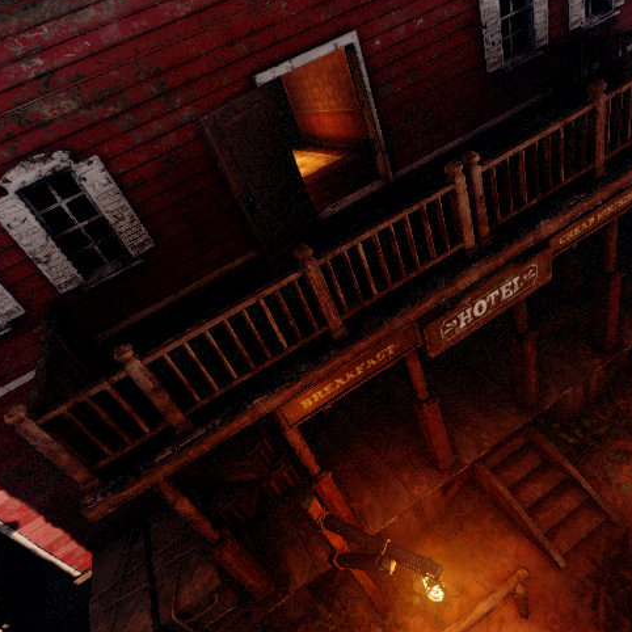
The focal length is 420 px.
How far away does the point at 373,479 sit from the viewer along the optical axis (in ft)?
24.5

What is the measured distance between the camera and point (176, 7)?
5.62 meters

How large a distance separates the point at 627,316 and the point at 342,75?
7865 millimetres

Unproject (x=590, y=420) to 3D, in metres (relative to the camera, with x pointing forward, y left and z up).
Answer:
(7.81, -5.31, -2.03)

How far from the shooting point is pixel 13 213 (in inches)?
222

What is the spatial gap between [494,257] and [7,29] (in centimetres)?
617

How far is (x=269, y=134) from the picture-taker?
6.27 meters

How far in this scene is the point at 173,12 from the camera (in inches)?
221

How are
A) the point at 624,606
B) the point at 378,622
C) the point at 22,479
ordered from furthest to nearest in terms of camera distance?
the point at 22,479 > the point at 378,622 > the point at 624,606

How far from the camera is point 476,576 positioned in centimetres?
648

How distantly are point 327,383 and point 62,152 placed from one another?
4.50m

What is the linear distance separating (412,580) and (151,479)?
4993 millimetres

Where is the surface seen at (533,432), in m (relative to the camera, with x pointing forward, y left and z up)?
(7.16, -3.84, -2.06)

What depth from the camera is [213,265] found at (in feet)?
23.0

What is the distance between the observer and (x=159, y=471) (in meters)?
4.18

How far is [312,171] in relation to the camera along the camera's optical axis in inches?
401

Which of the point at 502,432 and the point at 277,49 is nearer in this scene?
the point at 277,49

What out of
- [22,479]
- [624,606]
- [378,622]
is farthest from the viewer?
[22,479]

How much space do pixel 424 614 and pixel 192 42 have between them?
8968 millimetres

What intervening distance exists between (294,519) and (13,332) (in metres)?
5.37

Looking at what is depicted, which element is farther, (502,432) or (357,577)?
(502,432)

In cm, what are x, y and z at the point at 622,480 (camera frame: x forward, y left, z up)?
(682, -523, -281)
